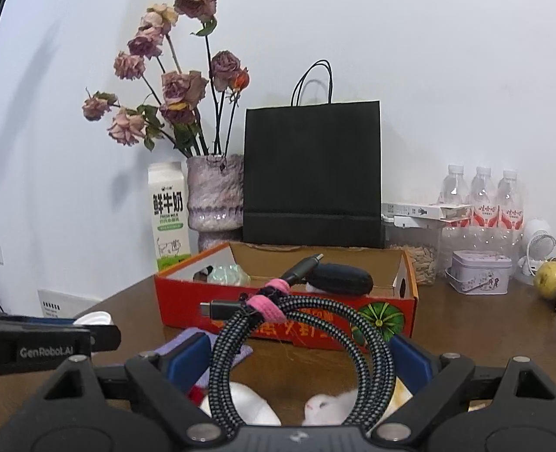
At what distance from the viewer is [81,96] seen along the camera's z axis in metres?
0.836

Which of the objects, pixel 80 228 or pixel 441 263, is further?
pixel 80 228

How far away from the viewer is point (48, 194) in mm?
935

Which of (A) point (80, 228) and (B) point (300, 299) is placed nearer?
(B) point (300, 299)

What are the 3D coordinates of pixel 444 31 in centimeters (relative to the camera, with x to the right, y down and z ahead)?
(35.1, -44.2, 54.6)

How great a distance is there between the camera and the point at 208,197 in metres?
0.611

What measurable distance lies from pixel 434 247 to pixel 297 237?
25.1 centimetres

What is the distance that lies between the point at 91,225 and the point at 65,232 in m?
0.150

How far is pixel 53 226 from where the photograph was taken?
3.109ft

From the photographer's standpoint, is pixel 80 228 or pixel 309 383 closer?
pixel 309 383

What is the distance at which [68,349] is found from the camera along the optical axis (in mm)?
131

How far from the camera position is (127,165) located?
81.5cm

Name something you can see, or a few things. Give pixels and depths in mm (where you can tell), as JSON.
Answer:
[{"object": "coiled black braided cable", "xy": [300, 339]}, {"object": "tin", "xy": [480, 278], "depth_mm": 473}, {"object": "pink tie", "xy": [268, 305]}, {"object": "pear", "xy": [552, 280], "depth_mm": 394}, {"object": "white plush toy", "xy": [326, 406], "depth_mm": 190}]

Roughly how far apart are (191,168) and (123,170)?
13.09 inches

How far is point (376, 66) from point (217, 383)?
0.678 meters

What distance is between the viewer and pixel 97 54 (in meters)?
0.799

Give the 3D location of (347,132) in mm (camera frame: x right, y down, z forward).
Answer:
(116, -163, 533)

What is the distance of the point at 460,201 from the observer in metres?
0.575
